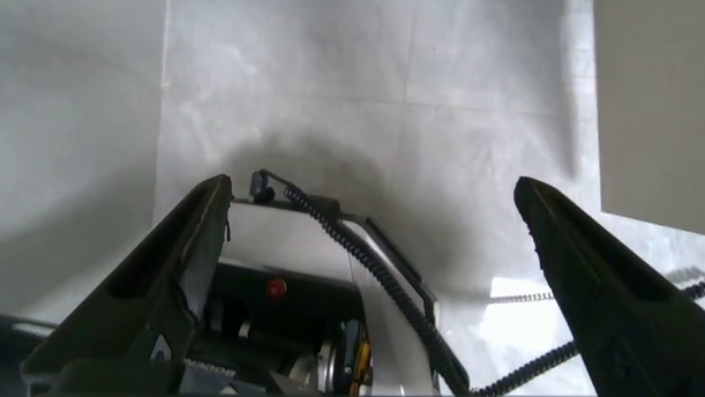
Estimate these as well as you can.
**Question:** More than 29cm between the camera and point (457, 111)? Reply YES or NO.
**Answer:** YES

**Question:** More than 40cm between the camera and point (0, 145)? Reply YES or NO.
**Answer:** YES

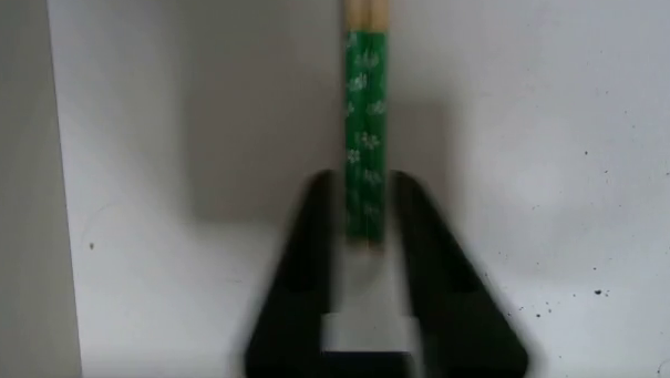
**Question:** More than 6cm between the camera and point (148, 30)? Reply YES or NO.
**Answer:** YES

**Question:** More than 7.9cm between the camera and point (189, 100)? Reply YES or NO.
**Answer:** YES

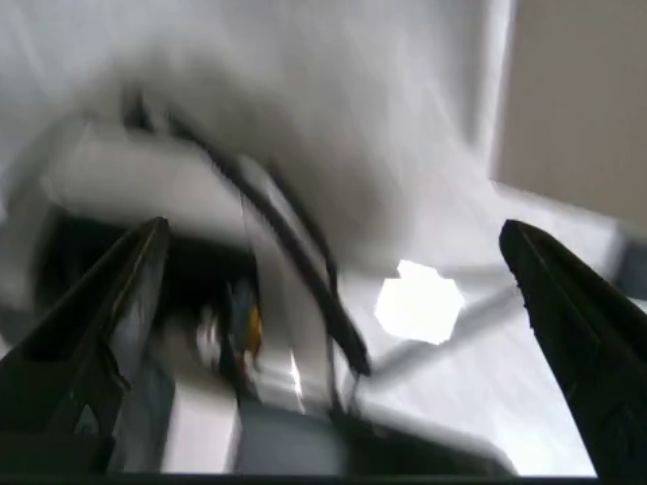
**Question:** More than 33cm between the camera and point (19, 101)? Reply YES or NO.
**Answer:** YES

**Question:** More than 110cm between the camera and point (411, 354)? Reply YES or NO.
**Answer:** NO

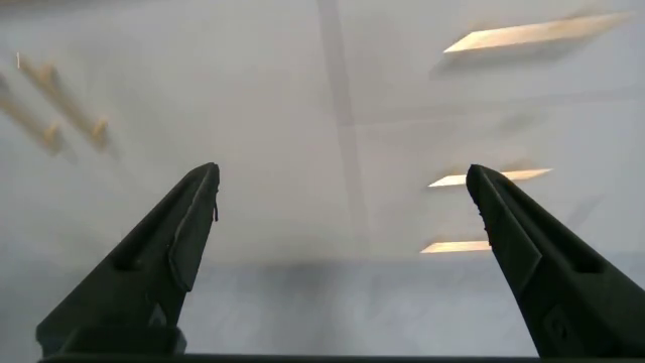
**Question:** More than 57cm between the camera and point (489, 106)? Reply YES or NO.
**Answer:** NO

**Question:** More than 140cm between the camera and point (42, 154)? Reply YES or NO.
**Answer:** NO

